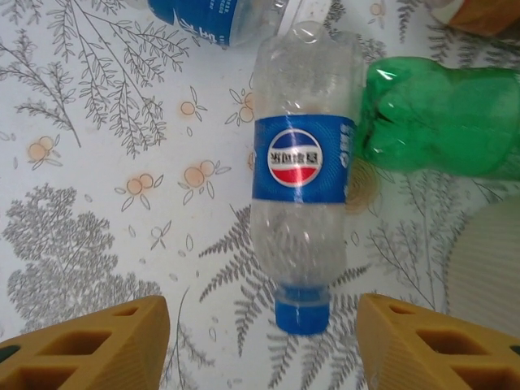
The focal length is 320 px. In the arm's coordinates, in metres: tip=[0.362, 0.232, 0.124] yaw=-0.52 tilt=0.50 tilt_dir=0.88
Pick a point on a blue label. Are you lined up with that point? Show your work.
Blue label: pixel (302, 187)
Where the gripper would land: (246, 253)
Offset right in the image: about 0.024 m
Offset up in the image: about 0.039 m
Image right, in the arm's axes = (cos(yaw), sin(yaw)) = (cos(-0.52), sin(-0.52)) = (0.868, -0.497)
Image up, in the arm's axes = (-sin(yaw), cos(yaw)) = (0.497, 0.868)
Move = offset right * image right + offset up * image up = 0.024 * (0.868, -0.497) + 0.039 * (0.497, 0.868) = (0.040, 0.022) m
Goal = tip + move = (0.362, 0.232) + (0.040, 0.022) = (0.402, 0.254) m
Distance to move = sqrt(0.040^2 + 0.022^2) = 0.046 m
Lined up (within 0.02 m)? 0.046 >= 0.02, so no
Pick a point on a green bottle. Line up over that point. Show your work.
Green bottle: pixel (443, 122)
Where the gripper would land: (246, 253)
Offset right in the image: about 0.097 m
Offset up in the image: about 0.072 m
Image right, in the arm's axes = (cos(yaw), sin(yaw)) = (cos(-0.52), sin(-0.52)) = (0.868, -0.497)
Image up, in the arm's axes = (-sin(yaw), cos(yaw)) = (0.497, 0.868)
Move = offset right * image right + offset up * image up = 0.097 * (0.868, -0.497) + 0.072 * (0.497, 0.868) = (0.120, 0.014) m
Goal = tip + move = (0.362, 0.232) + (0.120, 0.014) = (0.482, 0.246) m
Distance to move = sqrt(0.120^2 + 0.014^2) = 0.121 m
Already lined up (within 0.02 m)? 0.121 >= 0.02, so no
